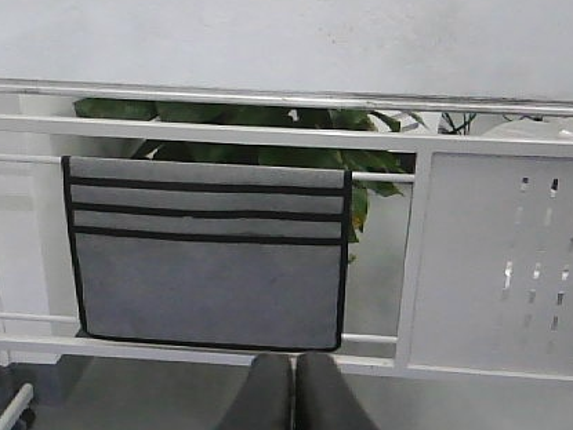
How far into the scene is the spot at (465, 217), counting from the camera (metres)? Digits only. 0.95
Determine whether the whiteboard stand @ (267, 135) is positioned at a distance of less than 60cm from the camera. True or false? False
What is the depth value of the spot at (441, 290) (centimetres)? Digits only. 100
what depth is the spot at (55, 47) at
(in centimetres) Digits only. 92
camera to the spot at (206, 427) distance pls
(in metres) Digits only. 1.54
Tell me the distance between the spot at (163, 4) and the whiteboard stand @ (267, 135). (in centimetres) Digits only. 21
